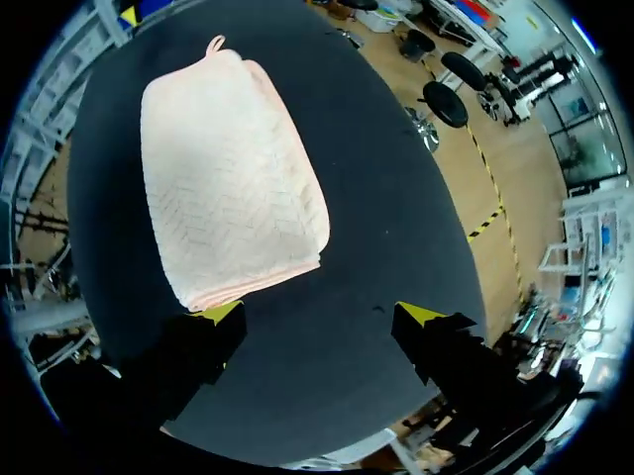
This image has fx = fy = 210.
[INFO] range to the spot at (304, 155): 249 millimeters.
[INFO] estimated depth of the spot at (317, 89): 262 millimeters.
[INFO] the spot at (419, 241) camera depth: 272 millimeters.
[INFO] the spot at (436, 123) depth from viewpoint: 1128 millimeters.
